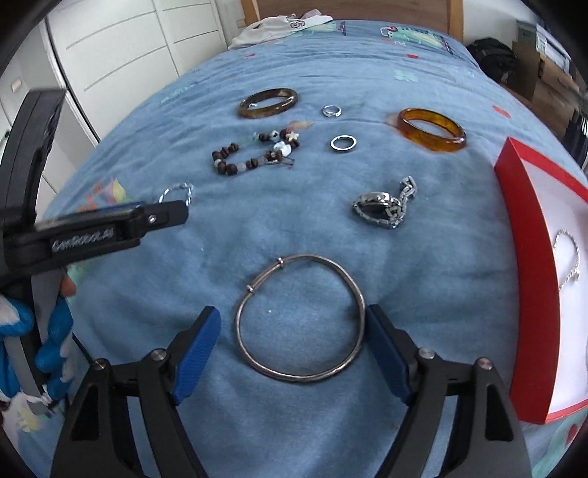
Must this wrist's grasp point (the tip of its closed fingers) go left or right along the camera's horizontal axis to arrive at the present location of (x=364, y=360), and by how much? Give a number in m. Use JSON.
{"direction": "right", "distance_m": 0.033}

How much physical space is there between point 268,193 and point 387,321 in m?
0.113

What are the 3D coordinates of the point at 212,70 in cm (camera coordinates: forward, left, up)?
(50.9, 24.3, 55.3)

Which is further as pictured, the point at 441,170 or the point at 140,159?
the point at 140,159

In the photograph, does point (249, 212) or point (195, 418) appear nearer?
point (195, 418)

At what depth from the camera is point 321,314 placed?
107mm

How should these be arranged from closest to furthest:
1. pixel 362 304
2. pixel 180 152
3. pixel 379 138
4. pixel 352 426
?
pixel 352 426, pixel 362 304, pixel 379 138, pixel 180 152

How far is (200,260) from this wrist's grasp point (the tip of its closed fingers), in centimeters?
6.7

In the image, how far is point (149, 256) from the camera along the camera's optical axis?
0.488ft

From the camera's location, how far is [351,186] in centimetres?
14.4

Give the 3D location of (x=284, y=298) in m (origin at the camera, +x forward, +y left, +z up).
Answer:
(0.116, 0.003, -0.026)

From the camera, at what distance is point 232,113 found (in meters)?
0.240

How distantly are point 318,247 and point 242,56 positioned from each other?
819 millimetres

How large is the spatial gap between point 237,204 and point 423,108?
0.223 meters

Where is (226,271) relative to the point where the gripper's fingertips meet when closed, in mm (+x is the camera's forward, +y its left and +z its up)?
(1, 40, 22)

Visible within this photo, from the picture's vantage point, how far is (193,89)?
38.0cm

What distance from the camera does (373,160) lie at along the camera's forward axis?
153 mm

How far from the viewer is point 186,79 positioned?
0.536 metres

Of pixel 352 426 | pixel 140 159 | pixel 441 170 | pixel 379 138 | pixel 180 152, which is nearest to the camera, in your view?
pixel 352 426

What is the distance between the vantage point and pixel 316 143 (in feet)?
0.577

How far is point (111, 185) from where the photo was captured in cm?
22.5

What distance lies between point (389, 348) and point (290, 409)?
5.4 cm

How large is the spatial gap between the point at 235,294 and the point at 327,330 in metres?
0.054

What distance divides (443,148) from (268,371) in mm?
212

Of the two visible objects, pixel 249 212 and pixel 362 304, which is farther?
pixel 249 212

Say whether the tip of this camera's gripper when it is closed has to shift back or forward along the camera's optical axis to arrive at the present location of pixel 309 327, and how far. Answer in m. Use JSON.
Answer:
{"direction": "back", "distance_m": 0.024}

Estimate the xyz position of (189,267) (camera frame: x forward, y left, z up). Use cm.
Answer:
(13.8, 6.7, -1.3)
